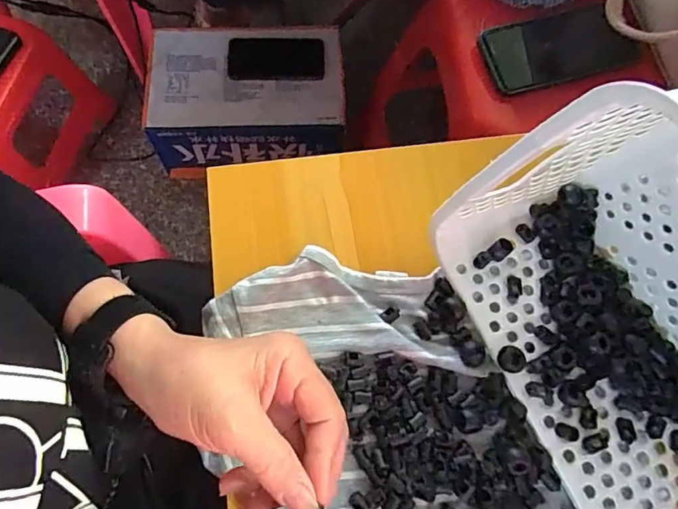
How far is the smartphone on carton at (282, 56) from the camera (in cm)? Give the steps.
Opposite edges: (226, 58), (324, 58)
Real size ≈ 17.0 cm
Apparent size = 324 − 226 = 98 px
Focal length ≈ 500 px
Depth = focal length × real size / apparent size = 500 × 17.0 / 98 = 86.7 cm
